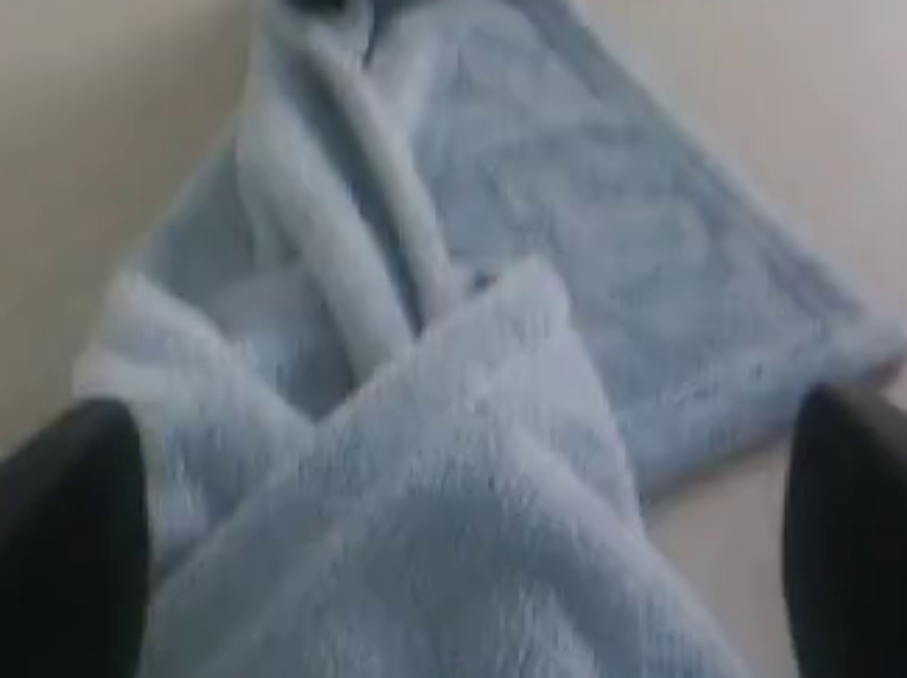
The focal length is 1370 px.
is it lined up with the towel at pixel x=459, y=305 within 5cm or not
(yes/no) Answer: No.
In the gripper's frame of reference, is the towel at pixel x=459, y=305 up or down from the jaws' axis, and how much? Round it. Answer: 9cm down.
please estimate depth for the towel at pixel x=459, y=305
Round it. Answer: Around 38cm.
